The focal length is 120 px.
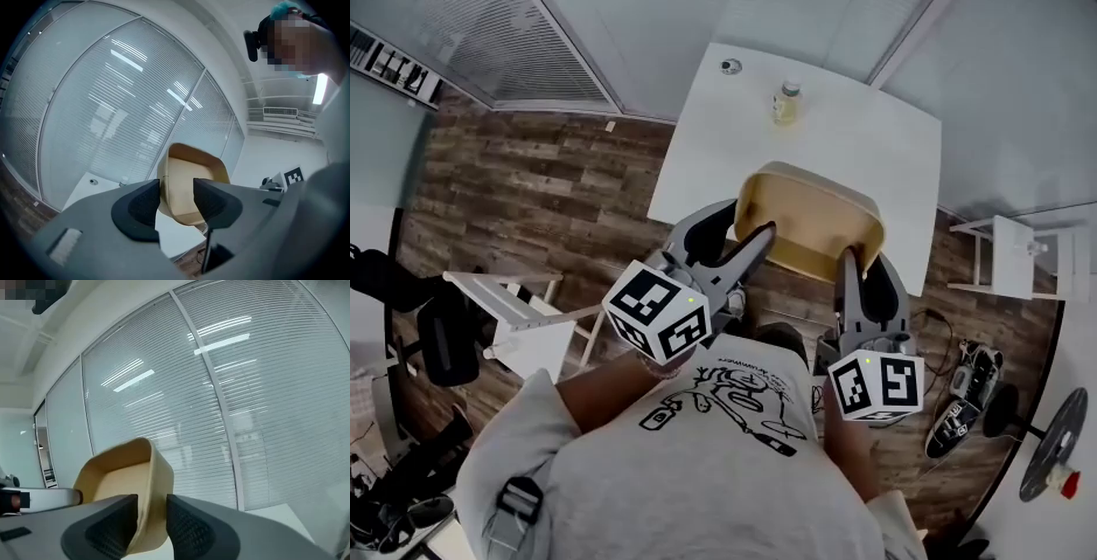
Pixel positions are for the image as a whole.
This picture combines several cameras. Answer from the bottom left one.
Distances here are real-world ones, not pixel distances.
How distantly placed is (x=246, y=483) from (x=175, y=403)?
2.018ft

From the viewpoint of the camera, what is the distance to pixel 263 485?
574 mm

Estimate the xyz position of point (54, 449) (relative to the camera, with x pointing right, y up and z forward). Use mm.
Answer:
(-1606, -351, 1182)

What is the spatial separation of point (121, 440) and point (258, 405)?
0.90 meters

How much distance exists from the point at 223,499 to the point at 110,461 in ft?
2.41

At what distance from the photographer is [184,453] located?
723mm

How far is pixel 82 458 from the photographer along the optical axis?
3.169ft

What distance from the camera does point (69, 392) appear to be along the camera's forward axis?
110.5 centimetres

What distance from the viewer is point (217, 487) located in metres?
0.65

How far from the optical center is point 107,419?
0.90 metres

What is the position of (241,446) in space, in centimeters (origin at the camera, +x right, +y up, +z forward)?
(35.7, -13.5, 63.3)

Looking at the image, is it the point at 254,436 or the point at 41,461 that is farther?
the point at 41,461

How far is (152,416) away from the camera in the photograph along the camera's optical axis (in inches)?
31.31

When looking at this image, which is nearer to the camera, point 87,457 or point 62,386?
point 87,457

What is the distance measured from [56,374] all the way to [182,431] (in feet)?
6.05

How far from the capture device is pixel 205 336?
0.72 meters

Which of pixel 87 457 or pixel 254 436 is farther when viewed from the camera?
pixel 87 457
